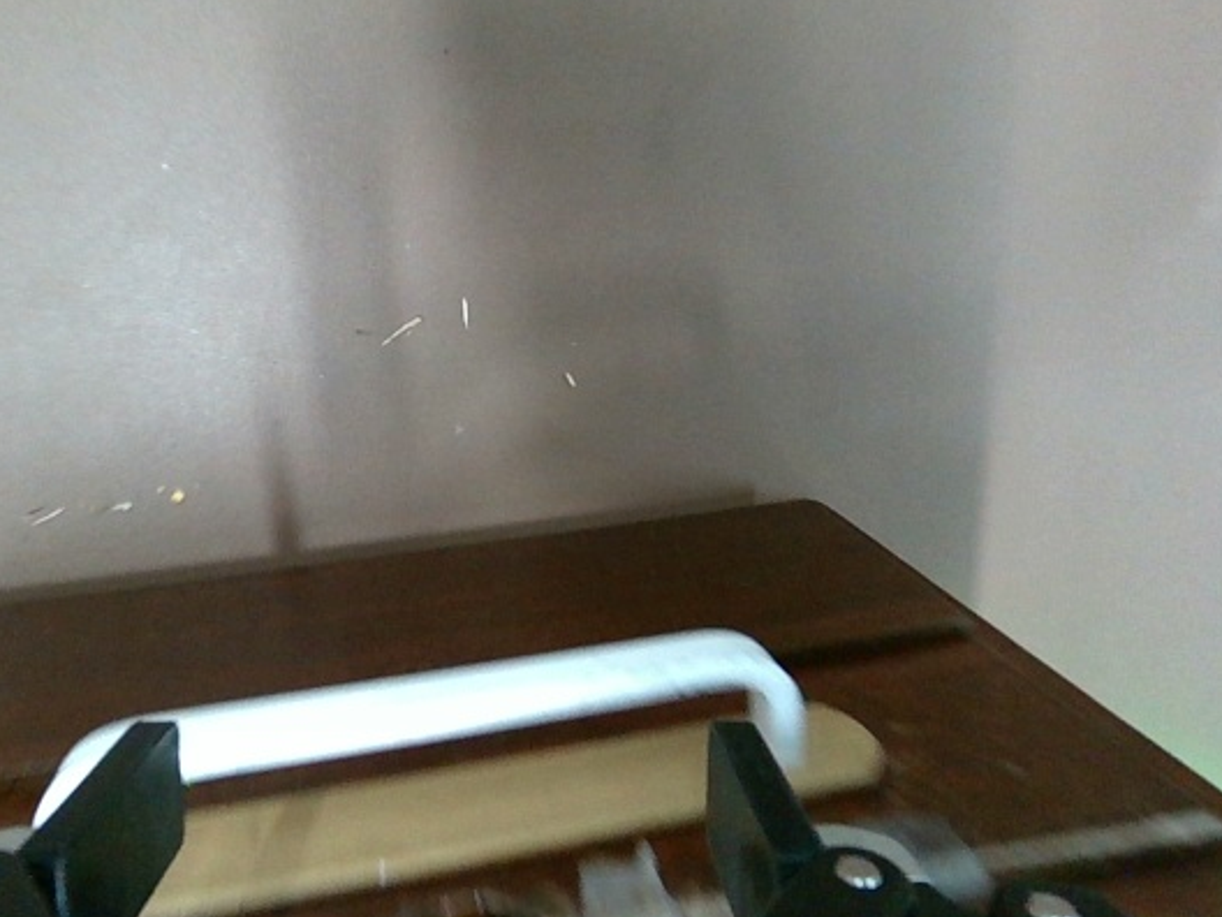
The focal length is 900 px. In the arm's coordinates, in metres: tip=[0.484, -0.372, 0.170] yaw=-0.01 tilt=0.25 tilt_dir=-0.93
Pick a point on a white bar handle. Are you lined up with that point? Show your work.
White bar handle: at (313, 725)
Spot straight below the gripper: (399, 439)
Gap right in the image ≈ -0.027 m
Gap up in the image ≈ -0.012 m
Image right, in the arm's axes = (cos(yaw), sin(yaw)) = (cos(-0.01), sin(-0.01)) = (1.000, -0.010)
Image up, in the arm's axes = (-sin(yaw), cos(yaw)) = (0.010, 1.000)
Move = gap right × image right + gap up × image up = -0.027 × (1.000, -0.010) + (-0.012) × (0.010, 1.000) = (-0.027, -0.012) m
Target = tip + move = (0.484, -0.372) + (-0.027, -0.012) = (0.457, -0.384) m
Distance to move = √((-0.027)² + (-0.012)²) = 0.030 m
Lined up (within 0.02 m)? 0.030 ≥ 0.02, so no
